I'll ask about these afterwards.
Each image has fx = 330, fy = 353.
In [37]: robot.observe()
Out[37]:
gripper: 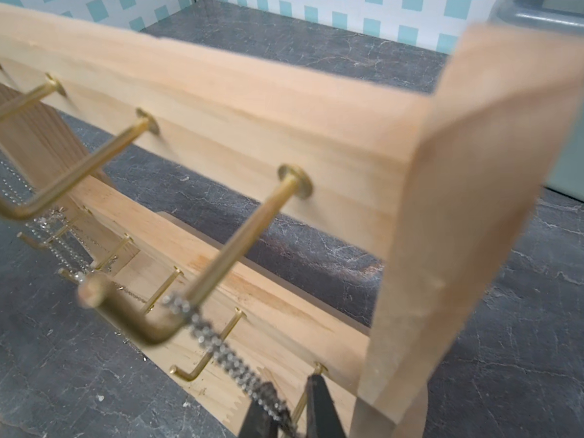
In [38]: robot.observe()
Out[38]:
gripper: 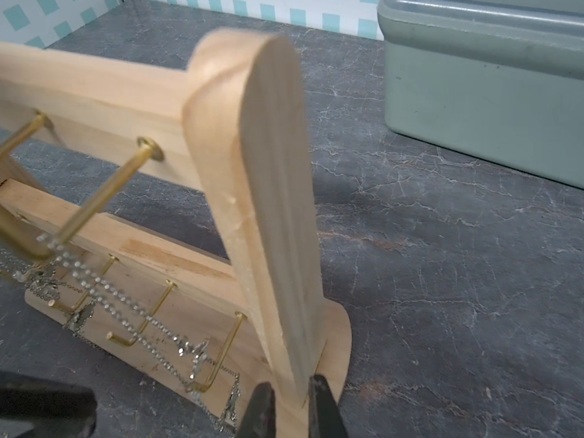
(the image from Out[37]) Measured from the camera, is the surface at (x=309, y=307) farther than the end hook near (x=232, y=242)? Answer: yes
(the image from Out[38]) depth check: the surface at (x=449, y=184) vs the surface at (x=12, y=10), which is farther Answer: I'd go with the surface at (x=12, y=10).
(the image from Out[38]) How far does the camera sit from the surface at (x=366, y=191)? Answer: Around 289 mm.
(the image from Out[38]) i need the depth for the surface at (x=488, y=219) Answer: Looks like 258 mm.
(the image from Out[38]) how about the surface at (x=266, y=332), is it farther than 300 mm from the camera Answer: no
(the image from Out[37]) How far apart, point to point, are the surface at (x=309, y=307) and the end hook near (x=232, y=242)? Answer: My estimate is 88 mm.
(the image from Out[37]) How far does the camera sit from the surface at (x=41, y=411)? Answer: Close to 207 mm.
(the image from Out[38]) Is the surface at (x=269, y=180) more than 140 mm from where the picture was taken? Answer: no
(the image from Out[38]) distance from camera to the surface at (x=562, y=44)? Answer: Depth: 194 mm.
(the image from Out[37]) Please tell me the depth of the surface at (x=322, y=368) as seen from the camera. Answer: 123 mm or so.
